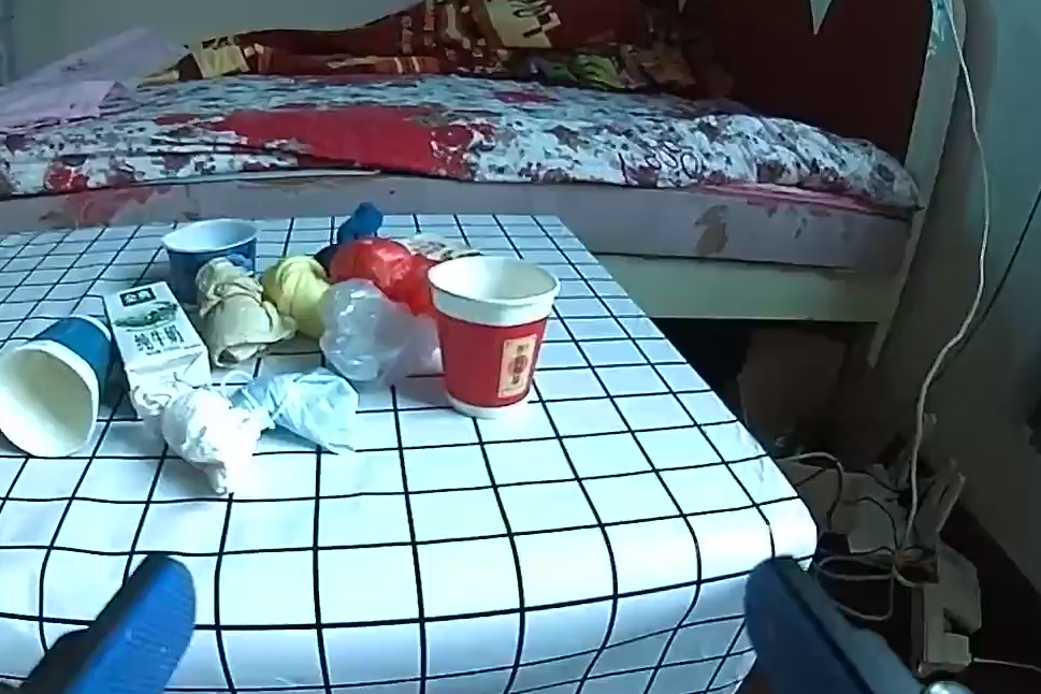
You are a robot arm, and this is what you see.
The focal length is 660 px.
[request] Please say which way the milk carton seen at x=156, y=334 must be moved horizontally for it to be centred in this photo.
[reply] Right.
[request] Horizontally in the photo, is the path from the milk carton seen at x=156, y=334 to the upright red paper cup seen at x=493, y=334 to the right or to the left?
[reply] Right.
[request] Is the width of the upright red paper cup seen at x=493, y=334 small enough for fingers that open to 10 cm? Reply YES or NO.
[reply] YES.
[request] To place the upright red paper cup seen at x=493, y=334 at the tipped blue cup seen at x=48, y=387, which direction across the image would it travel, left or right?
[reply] Left.
